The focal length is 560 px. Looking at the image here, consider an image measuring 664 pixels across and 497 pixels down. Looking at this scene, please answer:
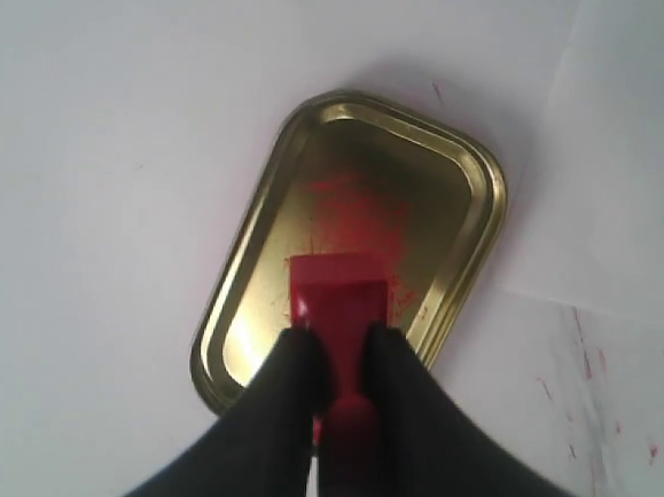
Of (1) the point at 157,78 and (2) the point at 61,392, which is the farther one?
(2) the point at 61,392

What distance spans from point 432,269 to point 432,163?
40 millimetres

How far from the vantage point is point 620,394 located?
0.227m

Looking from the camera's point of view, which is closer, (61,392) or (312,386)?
(312,386)

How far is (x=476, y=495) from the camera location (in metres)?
0.065

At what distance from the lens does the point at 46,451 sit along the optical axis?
234 millimetres

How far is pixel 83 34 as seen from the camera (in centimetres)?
19.4

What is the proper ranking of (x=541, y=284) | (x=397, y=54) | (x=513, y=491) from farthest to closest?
(x=541, y=284), (x=397, y=54), (x=513, y=491)

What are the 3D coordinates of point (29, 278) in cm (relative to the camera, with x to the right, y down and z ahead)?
(-11.4, 1.1, 21.6)

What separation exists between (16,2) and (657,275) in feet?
0.819

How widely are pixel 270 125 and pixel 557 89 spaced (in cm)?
10.2

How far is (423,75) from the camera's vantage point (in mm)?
196

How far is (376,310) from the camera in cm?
12.1

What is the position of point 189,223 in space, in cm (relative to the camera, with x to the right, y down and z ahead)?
(-5.3, -0.9, 21.0)

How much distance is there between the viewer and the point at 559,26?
0.192 meters

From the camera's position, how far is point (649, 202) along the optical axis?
20.7 centimetres

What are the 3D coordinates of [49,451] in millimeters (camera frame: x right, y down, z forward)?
(-113, 81, 234)

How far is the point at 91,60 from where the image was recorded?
7.73 inches

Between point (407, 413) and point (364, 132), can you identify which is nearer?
point (407, 413)

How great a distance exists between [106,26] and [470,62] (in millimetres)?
127

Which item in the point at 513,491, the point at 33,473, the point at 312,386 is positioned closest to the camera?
the point at 513,491

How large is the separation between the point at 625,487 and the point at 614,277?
9.1 centimetres

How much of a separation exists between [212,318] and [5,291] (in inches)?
3.12
